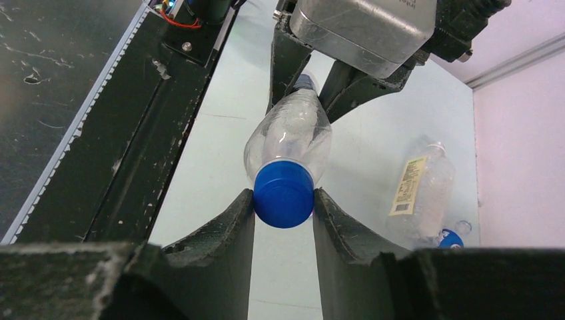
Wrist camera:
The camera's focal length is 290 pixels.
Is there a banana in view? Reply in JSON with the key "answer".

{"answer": "no"}

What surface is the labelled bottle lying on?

It's lying on a smooth, pale white surface.

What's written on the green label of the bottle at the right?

The label on that bottle is yellowish, not green, and its writing is too small to read.

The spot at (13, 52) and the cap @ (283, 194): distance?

Close to 0.414 meters.

